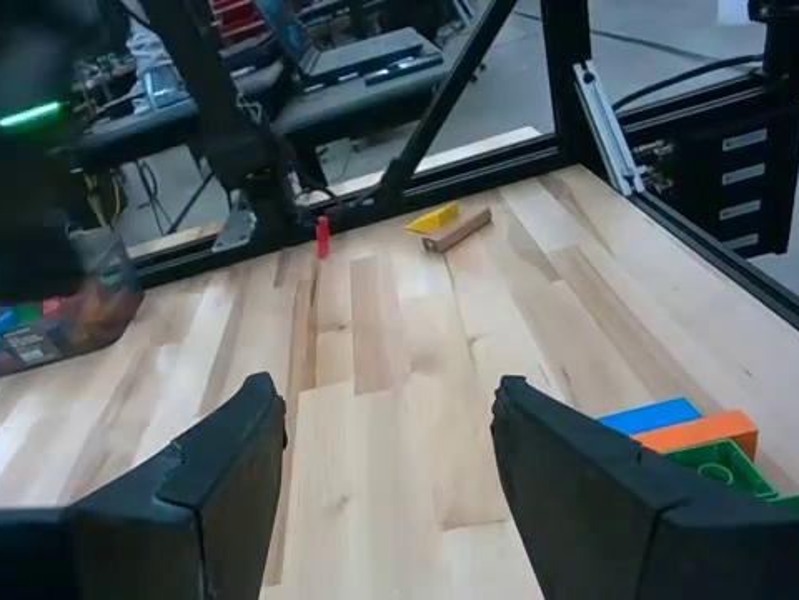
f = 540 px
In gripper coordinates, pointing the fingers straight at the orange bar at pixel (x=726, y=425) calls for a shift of 17.3cm right and 8.5cm down.
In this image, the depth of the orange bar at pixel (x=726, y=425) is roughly 25.4cm.
